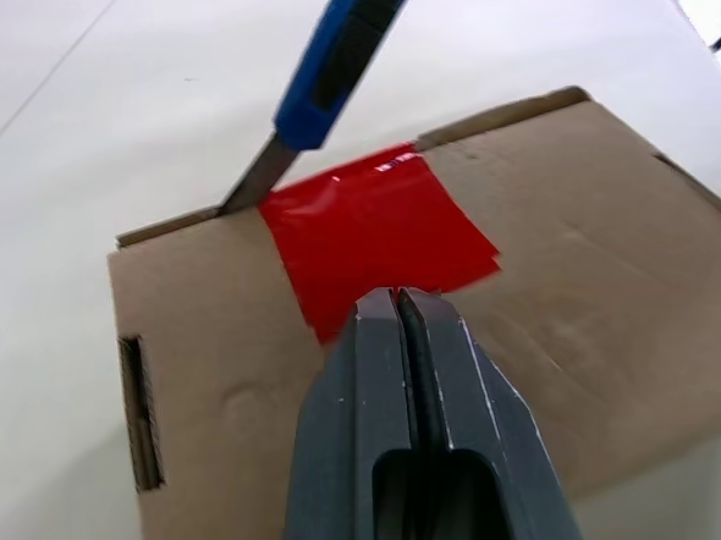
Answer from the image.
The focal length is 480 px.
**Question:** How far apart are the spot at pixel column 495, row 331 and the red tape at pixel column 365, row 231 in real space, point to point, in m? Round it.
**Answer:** 0.04

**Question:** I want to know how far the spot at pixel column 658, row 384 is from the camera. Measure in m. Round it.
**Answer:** 0.10

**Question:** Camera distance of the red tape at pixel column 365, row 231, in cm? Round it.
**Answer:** 12

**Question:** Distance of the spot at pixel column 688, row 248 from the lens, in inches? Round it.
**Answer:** 5

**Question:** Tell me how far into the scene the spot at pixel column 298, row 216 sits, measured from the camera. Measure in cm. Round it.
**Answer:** 12

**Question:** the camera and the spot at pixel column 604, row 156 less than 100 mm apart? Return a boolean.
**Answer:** false

